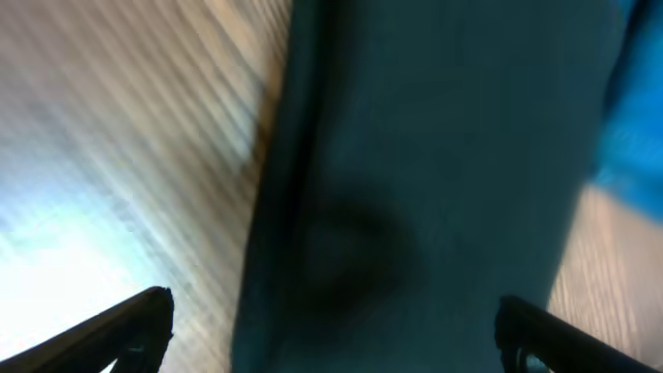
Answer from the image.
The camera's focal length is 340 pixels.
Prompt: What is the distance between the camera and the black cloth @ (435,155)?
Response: 13.3 centimetres

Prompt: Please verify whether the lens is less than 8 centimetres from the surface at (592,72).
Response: nope

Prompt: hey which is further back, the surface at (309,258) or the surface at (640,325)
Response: the surface at (640,325)

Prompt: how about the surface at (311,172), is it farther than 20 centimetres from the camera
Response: nope

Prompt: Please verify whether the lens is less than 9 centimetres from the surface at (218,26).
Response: nope

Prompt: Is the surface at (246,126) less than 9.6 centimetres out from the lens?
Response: nope

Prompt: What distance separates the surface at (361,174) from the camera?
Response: 12.8 centimetres

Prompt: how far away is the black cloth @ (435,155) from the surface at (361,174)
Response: 3.1 centimetres

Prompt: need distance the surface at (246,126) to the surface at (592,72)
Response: 14.7 centimetres

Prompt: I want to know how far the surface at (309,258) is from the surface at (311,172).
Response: 3.4 centimetres

